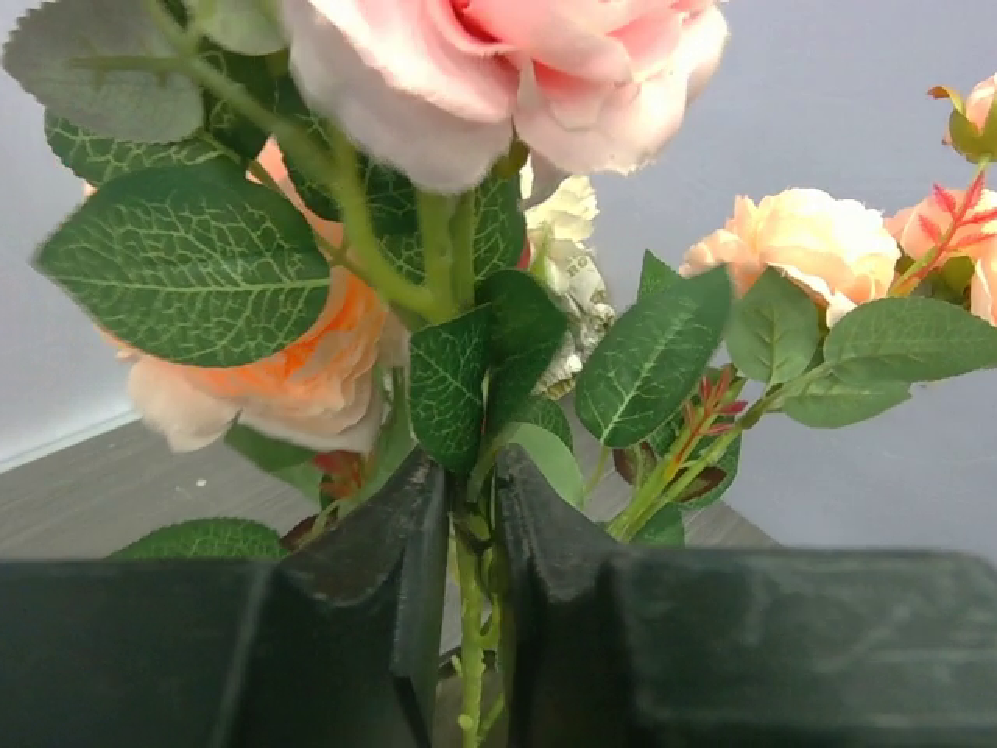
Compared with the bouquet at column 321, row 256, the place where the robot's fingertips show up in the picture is lower.
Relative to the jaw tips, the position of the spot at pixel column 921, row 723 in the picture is lower.
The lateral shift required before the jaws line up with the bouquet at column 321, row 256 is 2.3 cm to the left.
